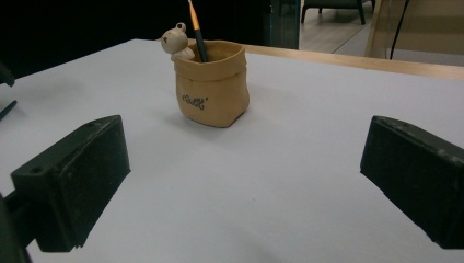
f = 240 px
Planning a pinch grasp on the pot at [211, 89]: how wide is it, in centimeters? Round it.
It measures about 8 centimeters.
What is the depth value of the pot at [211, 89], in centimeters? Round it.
The camera is 24 centimeters from the pot at [211, 89].
